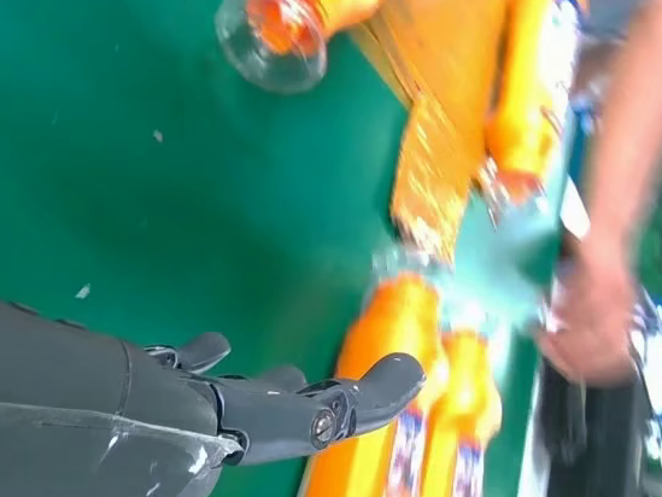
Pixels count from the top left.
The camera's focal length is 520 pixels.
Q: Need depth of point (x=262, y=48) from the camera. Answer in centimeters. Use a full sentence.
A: The estimated depth of point (x=262, y=48) from the camera is 29.5 centimeters.
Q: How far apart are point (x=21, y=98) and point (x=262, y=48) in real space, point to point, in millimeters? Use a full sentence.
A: Measured in 3D, the distance from point (x=21, y=98) to point (x=262, y=48) is 136 millimeters.
